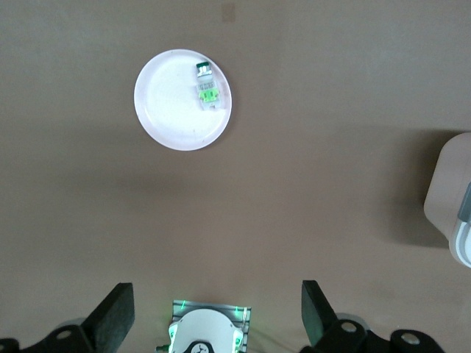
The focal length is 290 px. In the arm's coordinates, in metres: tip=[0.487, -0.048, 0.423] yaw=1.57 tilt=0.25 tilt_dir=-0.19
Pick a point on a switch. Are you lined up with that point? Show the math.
Switch: at (207, 87)
Where the gripper would land: (242, 140)
Offset right in the image ≈ -0.061 m
Offset up in the image ≈ 0.101 m
Image right, in the arm's axes = (cos(yaw), sin(yaw)) = (cos(1.57), sin(1.57)) = (0.001, 1.000)
Image up, in the arm's axes = (-sin(yaw), cos(yaw)) = (-1.000, 0.001)
Move = offset right × image right + offset up × image up = -0.061 × (0.001, 1.000) + 0.101 × (-1.000, 0.001) = (-0.101, -0.061) m
Target = tip + move = (0.487, -0.048) + (-0.101, -0.061) = (0.386, -0.109) m
Length of the move = √((-0.101)² + (-0.061)²) = 0.118 m
Lined up (within 0.02 m)? 0.118 ≥ 0.02, so no
